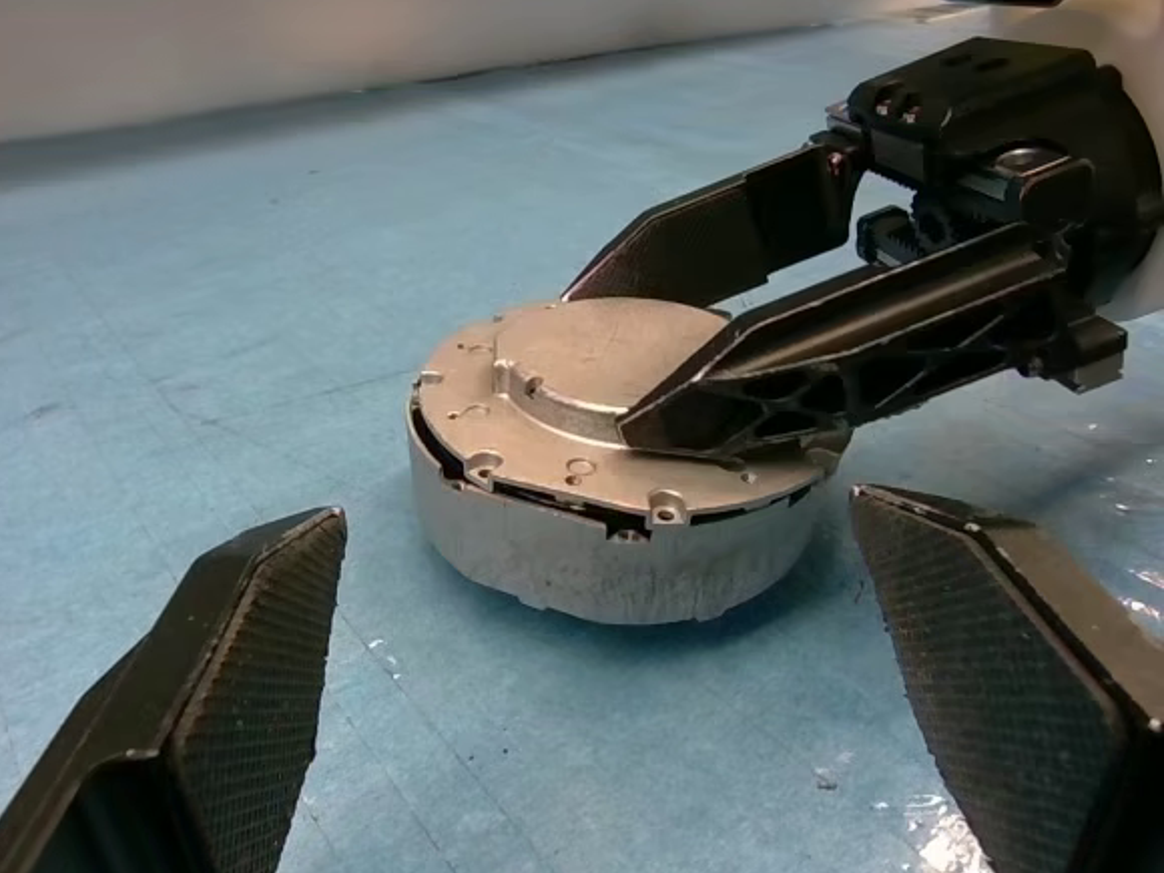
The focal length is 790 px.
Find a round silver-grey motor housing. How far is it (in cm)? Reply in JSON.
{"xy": [595, 530], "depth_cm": 14.4}
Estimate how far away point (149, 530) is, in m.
0.20
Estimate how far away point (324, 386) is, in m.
0.26
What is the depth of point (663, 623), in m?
0.17
